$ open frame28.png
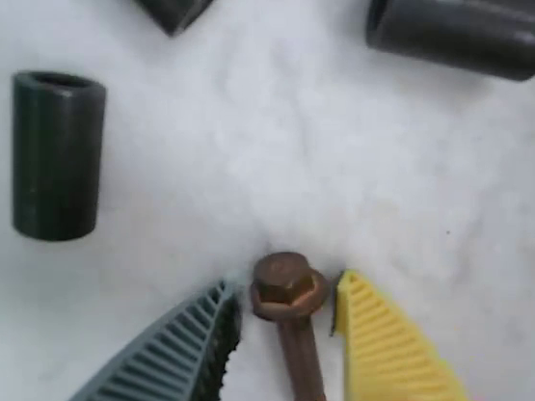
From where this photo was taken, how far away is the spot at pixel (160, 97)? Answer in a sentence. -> The range from the camera to the spot at pixel (160, 97) is 0.108 m.
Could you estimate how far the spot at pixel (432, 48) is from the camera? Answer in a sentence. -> The range from the camera to the spot at pixel (432, 48) is 0.096 m.
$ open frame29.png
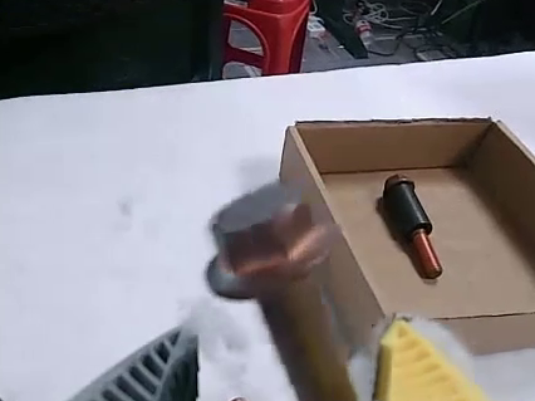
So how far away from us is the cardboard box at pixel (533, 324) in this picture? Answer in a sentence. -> The camera is separated from the cardboard box at pixel (533, 324) by 0.291 m.
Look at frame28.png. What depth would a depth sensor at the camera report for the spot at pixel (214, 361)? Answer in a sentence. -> The range from the camera to the spot at pixel (214, 361) is 0.098 m.
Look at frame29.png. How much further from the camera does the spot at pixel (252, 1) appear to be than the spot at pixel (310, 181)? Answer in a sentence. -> The depth of the spot at pixel (252, 1) exceeds that of the spot at pixel (310, 181) by 1.123 m.
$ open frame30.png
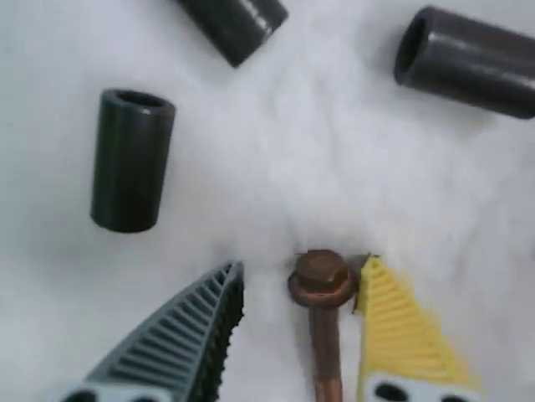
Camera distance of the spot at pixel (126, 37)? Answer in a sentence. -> The range from the camera to the spot at pixel (126, 37) is 0.103 m.
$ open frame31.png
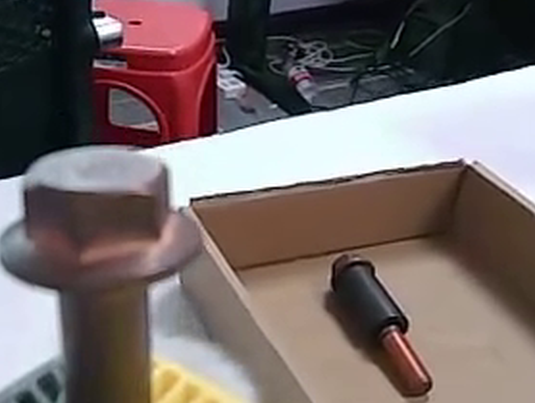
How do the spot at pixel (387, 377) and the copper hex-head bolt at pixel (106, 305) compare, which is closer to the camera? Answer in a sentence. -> Of the spot at pixel (387, 377) and the copper hex-head bolt at pixel (106, 305), the shallower in depth is the copper hex-head bolt at pixel (106, 305).
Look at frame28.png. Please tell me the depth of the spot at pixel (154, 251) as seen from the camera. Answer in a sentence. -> In camera coordinates, the spot at pixel (154, 251) has a depth of 0.126 m.
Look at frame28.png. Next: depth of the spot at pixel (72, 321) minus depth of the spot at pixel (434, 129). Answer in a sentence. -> The additional distance from the camera to the spot at pixel (72, 321), beyond the spot at pixel (434, 129), is 0.026 m.
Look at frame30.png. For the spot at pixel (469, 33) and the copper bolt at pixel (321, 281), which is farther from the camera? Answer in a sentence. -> Of the spot at pixel (469, 33) and the copper bolt at pixel (321, 281), the one sitting further away is the copper bolt at pixel (321, 281).
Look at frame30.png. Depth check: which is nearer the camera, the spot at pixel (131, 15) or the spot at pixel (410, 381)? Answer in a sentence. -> For the spot at pixel (131, 15) versus the spot at pixel (410, 381), closer to the camera is the spot at pixel (410, 381).
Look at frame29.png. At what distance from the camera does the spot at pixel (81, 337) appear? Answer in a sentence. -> The range from the camera to the spot at pixel (81, 337) is 0.275 m.
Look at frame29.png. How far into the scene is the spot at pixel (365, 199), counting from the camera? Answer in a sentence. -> Seen from the camera, the spot at pixel (365, 199) lies at a depth of 0.386 m.
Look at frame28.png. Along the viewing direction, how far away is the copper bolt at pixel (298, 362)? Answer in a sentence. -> The range from the camera to the copper bolt at pixel (298, 362) is 0.127 m.
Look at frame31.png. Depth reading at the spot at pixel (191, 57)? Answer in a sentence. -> Measured from the camera, the spot at pixel (191, 57) is 1.555 m away.
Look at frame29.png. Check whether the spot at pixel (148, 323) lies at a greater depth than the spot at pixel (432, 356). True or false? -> True
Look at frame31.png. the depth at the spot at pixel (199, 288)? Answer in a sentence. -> The picture puts the spot at pixel (199, 288) at a depth of 0.379 m.
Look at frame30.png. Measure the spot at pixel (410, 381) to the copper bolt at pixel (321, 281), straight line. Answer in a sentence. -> The Euclidean distance from the spot at pixel (410, 381) to the copper bolt at pixel (321, 281) measures 0.037 m.
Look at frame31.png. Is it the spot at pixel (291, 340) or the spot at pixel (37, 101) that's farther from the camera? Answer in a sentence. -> Between the spot at pixel (291, 340) and the spot at pixel (37, 101), the object deeper in the scene is the spot at pixel (37, 101).
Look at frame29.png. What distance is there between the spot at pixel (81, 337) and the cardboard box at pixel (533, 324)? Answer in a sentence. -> The spot at pixel (81, 337) and the cardboard box at pixel (533, 324) are 0.226 m apart.
